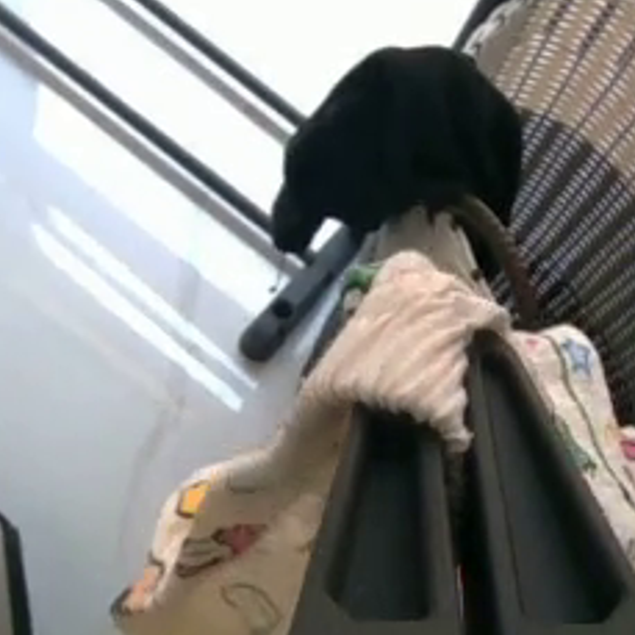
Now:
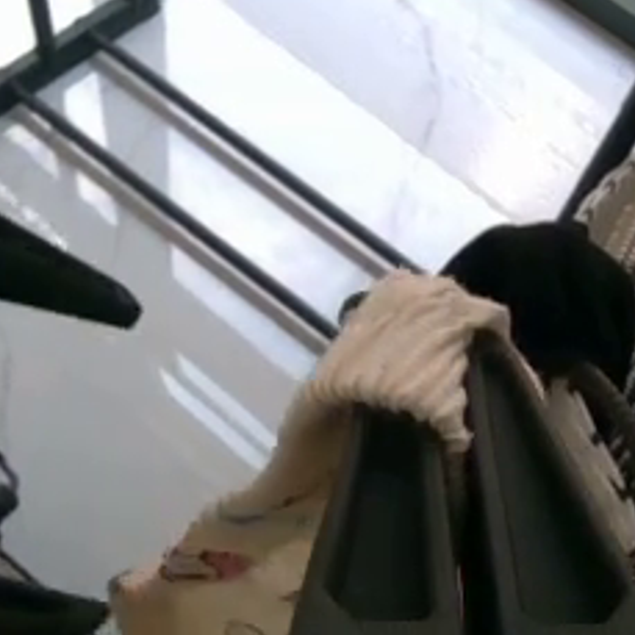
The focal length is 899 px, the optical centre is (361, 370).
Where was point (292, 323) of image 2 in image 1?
[171, 170]
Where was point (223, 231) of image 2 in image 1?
[91, 66]
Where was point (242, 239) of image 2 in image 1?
[113, 76]
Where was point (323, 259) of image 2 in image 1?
[200, 100]
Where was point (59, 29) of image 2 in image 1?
out of view
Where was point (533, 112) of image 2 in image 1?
out of view
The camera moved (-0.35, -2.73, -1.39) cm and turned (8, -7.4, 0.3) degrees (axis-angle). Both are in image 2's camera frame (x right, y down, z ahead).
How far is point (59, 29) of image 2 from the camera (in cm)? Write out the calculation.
Match in image 1: out of view, so can't triangulate
Estimated depth ≈ 119.6 cm
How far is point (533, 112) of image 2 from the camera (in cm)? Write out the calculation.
Match in image 1: out of view, so can't triangulate
Estimated depth ≈ 125.7 cm
